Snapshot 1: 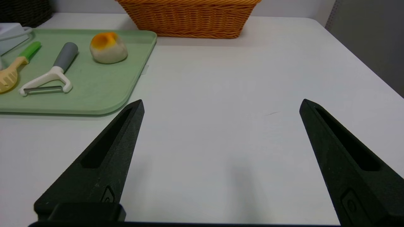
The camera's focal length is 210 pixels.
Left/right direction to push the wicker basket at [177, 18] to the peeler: left.
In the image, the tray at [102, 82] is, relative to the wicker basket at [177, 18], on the left.
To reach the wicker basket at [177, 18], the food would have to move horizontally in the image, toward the right.
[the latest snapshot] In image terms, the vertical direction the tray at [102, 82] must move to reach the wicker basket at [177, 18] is up.
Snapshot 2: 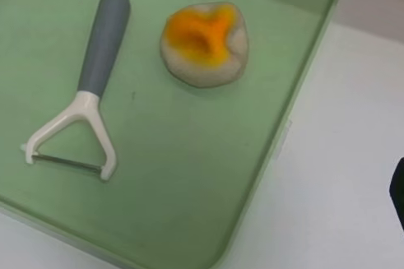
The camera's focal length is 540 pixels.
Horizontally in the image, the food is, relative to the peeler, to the right.
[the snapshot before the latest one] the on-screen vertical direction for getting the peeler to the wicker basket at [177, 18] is up
